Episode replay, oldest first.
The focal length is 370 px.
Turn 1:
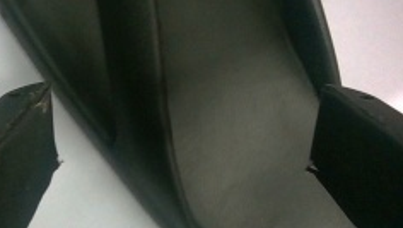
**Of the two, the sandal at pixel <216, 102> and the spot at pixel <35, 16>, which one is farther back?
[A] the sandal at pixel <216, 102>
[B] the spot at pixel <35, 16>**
A

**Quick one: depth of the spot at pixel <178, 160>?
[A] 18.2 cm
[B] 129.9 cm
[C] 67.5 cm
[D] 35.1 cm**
A

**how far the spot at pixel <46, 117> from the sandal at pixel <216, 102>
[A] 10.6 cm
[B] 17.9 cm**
A

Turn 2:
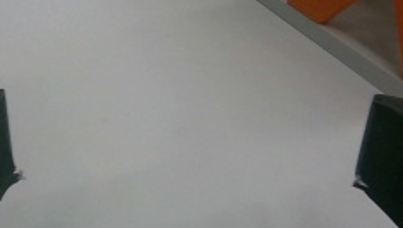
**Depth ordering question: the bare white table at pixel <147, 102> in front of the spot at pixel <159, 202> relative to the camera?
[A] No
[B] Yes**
A

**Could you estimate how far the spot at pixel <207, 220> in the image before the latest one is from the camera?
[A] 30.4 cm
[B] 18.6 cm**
B

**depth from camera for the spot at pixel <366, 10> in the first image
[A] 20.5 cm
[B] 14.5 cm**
A

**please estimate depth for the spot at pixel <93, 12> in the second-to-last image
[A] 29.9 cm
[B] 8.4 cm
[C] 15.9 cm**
C

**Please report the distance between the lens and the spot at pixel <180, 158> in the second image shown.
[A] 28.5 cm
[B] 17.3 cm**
B

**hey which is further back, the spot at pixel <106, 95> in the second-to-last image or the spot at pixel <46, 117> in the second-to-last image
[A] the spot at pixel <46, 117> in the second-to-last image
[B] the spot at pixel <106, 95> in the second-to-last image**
B

